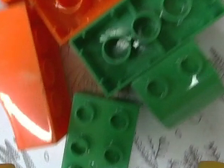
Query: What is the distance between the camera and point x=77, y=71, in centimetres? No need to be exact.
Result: Its depth is about 15 cm.
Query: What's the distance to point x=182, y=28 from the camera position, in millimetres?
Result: Close to 123 mm.
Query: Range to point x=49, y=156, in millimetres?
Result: 157 mm from the camera.
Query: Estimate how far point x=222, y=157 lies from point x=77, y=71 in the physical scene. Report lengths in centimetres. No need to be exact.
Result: About 9 cm, straight-line.
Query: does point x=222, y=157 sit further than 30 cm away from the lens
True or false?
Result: False.
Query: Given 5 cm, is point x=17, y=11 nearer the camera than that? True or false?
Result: False.
